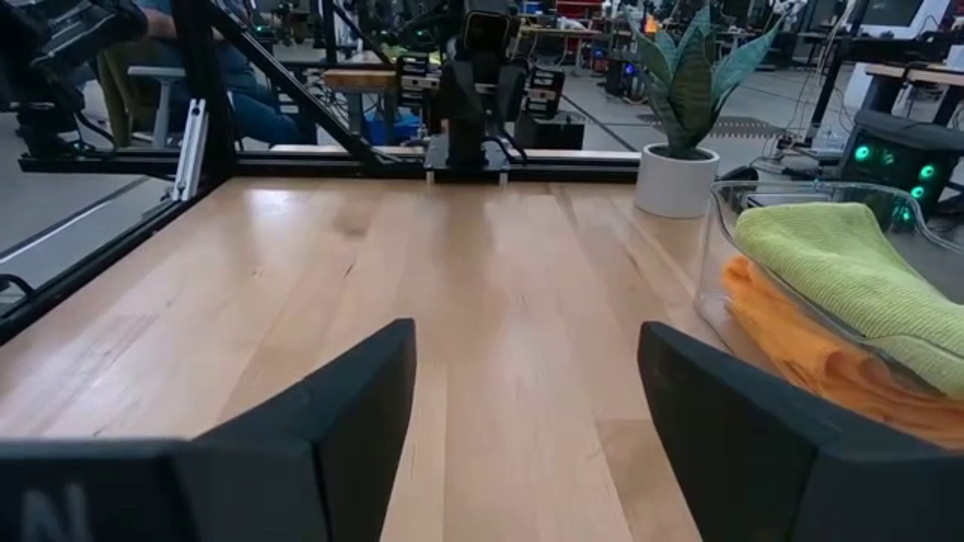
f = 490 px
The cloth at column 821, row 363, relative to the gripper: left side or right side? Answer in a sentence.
To reach the cloth at column 821, row 363, the hand has to go right.
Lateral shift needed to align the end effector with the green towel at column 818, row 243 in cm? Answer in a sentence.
Relative to the jaws, the side-to-side position of the green towel at column 818, row 243 is 22 centimeters to the right.
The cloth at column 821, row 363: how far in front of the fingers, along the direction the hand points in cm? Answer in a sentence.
Along the gripper's pointing direction, the cloth at column 821, row 363 lies ahead of the fingertips by 16 centimeters.
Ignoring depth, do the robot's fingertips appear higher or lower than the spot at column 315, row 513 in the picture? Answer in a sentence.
In the picture, the robot's fingertips appear higher than the spot at column 315, row 513.
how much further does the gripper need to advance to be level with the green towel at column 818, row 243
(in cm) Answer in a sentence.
Along the gripper's pointing direction, the green towel at column 818, row 243 lies ahead of the fingertips by 23 centimeters.
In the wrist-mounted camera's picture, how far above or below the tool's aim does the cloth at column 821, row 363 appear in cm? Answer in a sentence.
The gripper's vertical error to the cloth at column 821, row 363, expressed in its own frame, is 10 centimeters down.
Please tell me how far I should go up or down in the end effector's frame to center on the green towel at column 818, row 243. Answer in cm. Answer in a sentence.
The gripper's vertical error to the green towel at column 818, row 243, expressed in its own frame, is 4 centimeters down.
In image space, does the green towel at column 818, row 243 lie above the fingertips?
Yes.
